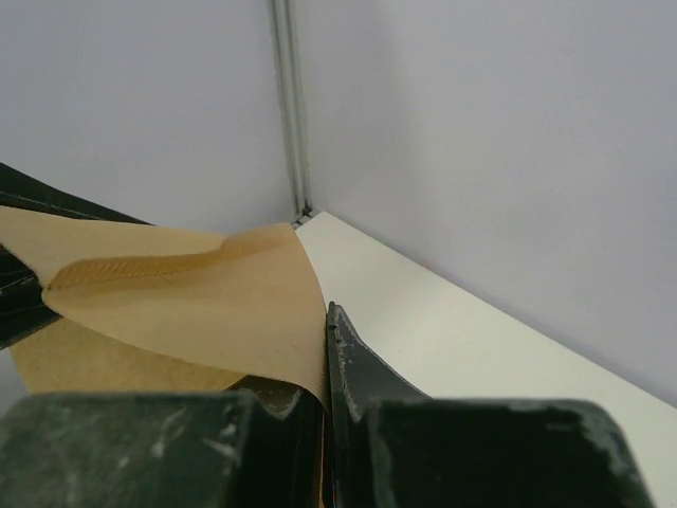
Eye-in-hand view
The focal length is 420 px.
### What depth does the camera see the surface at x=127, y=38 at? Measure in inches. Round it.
approximately 20in

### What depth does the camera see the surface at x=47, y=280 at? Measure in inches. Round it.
approximately 4in

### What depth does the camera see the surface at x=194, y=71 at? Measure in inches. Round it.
approximately 24in

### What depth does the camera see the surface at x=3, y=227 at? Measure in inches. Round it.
approximately 4in

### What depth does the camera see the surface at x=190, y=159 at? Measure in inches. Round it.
approximately 26in

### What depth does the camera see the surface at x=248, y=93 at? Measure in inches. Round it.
approximately 27in

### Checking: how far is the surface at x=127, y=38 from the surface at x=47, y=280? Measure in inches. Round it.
approximately 21in

